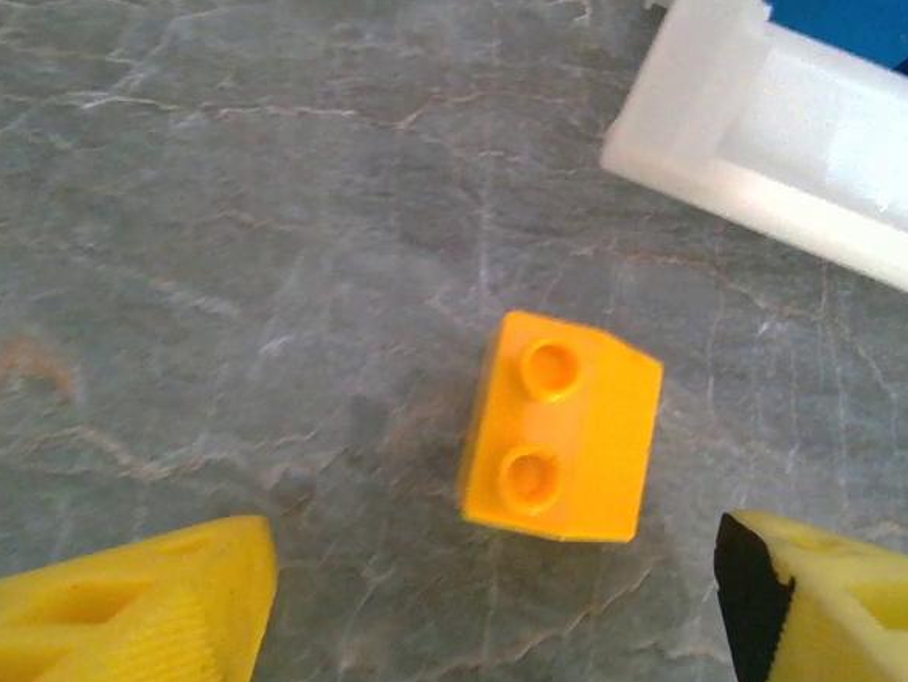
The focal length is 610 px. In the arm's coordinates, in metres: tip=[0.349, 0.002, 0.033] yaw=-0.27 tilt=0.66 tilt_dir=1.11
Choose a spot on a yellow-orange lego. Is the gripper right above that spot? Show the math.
Yellow-orange lego: at (561, 427)
Where the gripper would land: (474, 526)
Offset right in the image ≈ 0.010 m
Offset up in the image ≈ 0.017 m
Image right, in the arm's axes = (cos(yaw), sin(yaw)) = (cos(-0.27), sin(-0.27)) = (0.964, -0.267)
Image up, in the arm's axes = (-sin(yaw), cos(yaw)) = (0.267, 0.964)
Move = offset right * image right + offset up * image up = 0.010 * (0.964, -0.267) + 0.017 * (0.267, 0.964) = (0.014, 0.014) m
Target = tip + move = (0.349, 0.002) + (0.014, 0.014) = (0.363, 0.016) m
Length of the move = sqrt(0.014^2 + 0.014^2) = 0.01980 m
Lined up (within 0.02 m)? 0.01980 < 0.02, so yes
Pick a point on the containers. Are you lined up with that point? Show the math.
Containers: at (801, 148)
Where the gripper would land: (474, 526)
Offset right in the image ≈ 0.046 m
Offset up in the image ≈ 0.058 m
Image right, in the arm's axes = (cos(yaw), sin(yaw)) = (cos(-0.27), sin(-0.27)) = (0.964, -0.267)
Image up, in the arm's axes = (-sin(yaw), cos(yaw)) = (0.267, 0.964)
Move = offset right * image right + offset up * image up = 0.046 * (0.964, -0.267) + 0.058 * (0.267, 0.964) = (0.060, 0.044) m
Target = tip + move = (0.349, 0.002) + (0.060, 0.044) = (0.409, 0.046) m
Length of the move = sqrt(0.060^2 + 0.044^2) = 0.074 m
Lined up (within 0.02 m)? 0.074 >= 0.02, so no
